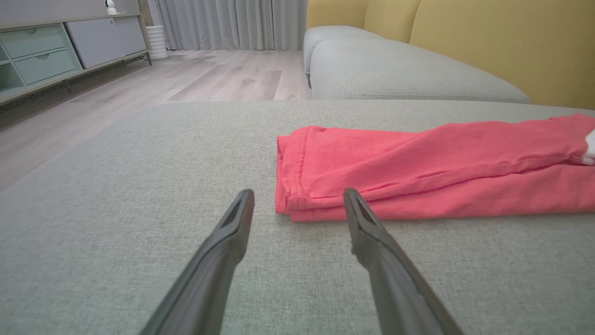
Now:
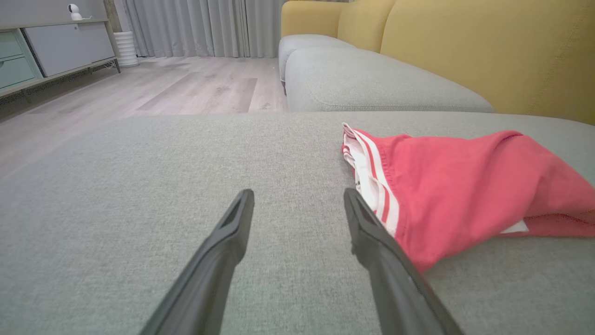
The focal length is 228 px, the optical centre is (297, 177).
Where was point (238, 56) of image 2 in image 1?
[263, 48]
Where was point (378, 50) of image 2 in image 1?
[407, 41]
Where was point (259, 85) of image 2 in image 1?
[284, 77]
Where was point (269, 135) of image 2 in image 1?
[302, 119]
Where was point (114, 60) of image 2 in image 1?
[146, 53]
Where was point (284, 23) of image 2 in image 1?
[310, 15]
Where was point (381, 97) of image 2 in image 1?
[411, 87]
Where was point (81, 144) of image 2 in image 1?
[129, 124]
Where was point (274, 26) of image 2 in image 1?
[300, 18]
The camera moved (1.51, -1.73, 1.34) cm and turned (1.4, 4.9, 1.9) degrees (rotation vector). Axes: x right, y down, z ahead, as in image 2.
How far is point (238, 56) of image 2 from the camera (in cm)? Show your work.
In image 1: (263, 48)
Lens distortion: small
Without the rotation = (263, 48) rotated by (-1.4, -4.9, -1.9) degrees = (239, 55)
Shift in x = 239 - 238 = 1 px, too small to triangulate
Depth ≈ 330.4 cm
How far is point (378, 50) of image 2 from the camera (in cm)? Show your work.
In image 1: (407, 41)
Lens distortion: small
Without the rotation = (407, 41) rotated by (-1.4, -4.9, -1.9) degrees = (378, 50)
Shift in x = 378 - 378 = 0 px, too small to triangulate
Depth ≈ 153.6 cm
